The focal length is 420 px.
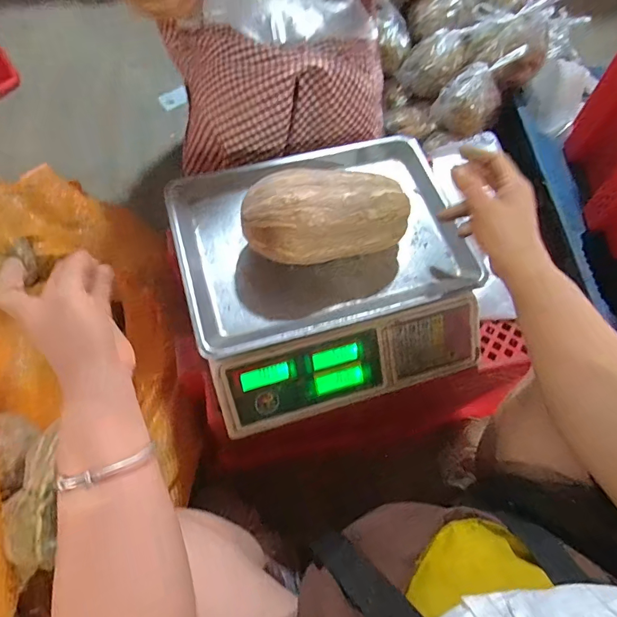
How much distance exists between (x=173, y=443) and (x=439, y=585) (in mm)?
359

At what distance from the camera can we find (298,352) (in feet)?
1.58

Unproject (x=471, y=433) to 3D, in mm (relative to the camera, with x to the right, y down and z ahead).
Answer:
(296, 228, 769)

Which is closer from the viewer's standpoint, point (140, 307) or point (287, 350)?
point (287, 350)

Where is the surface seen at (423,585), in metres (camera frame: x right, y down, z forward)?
(0.101, 0.242, 0.369)

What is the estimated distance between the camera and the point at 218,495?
2.272 ft

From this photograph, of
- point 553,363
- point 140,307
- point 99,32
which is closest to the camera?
point 553,363

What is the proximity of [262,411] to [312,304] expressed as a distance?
5.45 inches

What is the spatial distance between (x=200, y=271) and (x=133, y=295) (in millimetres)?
234

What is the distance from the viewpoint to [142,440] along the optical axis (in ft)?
1.02

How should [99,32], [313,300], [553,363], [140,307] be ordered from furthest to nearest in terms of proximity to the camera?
1. [99,32]
2. [140,307]
3. [313,300]
4. [553,363]

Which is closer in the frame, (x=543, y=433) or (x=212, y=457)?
(x=543, y=433)

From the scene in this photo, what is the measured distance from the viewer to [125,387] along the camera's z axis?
0.32 meters

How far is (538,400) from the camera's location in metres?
0.40

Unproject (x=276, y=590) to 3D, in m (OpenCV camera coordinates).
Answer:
(-0.030, 0.265, 0.398)

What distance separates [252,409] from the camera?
1.607 ft

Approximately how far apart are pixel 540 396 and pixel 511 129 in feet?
3.11

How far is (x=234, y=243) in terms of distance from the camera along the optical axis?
1.695 feet

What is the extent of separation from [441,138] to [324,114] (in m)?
0.56

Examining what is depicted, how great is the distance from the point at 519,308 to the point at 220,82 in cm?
53.5

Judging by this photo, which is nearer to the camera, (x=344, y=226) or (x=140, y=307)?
(x=344, y=226)

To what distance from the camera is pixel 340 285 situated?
0.49 meters

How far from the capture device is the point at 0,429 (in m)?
0.59
